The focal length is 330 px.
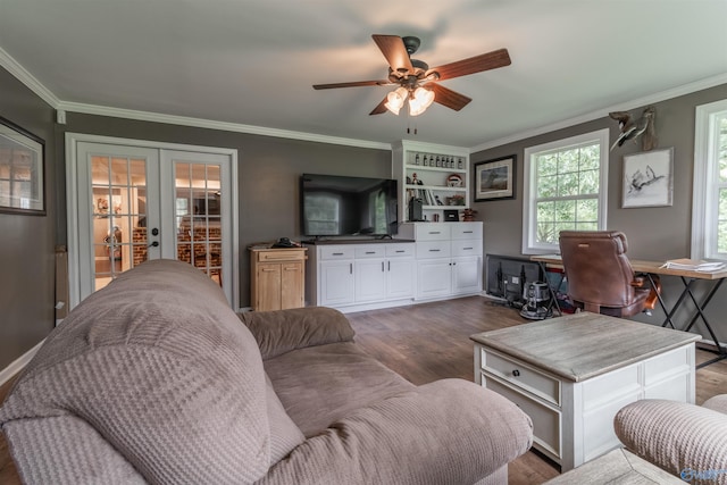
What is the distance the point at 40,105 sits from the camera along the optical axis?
2.93 m

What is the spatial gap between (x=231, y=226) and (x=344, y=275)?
4.91 feet

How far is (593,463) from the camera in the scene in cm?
76

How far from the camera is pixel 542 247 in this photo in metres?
4.32

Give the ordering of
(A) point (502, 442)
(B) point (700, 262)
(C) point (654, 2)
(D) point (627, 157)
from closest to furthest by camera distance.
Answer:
(A) point (502, 442)
(C) point (654, 2)
(B) point (700, 262)
(D) point (627, 157)

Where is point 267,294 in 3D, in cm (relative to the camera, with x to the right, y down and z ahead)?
(-108, 59, 374)

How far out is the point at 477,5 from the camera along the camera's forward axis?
1.88 metres

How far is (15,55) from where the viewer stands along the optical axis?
7.78 ft

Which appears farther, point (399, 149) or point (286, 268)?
point (399, 149)

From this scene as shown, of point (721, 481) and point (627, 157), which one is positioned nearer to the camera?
point (721, 481)

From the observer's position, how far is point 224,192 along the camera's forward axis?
4004 mm

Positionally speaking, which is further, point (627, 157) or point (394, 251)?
point (394, 251)

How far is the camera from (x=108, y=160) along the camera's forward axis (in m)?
3.53

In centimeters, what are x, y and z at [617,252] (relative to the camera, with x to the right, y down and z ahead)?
(187, 8, 246)

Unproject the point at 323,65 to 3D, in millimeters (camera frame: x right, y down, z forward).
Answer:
(-308, -1355, 2547)

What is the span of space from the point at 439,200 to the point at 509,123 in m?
1.57

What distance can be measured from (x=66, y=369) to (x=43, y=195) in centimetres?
351

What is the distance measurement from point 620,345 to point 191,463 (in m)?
1.86

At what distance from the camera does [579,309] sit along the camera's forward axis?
2857 millimetres

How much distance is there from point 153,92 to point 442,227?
145 inches

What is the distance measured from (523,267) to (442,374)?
246cm

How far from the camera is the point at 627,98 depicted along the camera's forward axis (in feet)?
10.7

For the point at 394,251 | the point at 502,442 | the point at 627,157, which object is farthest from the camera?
the point at 394,251
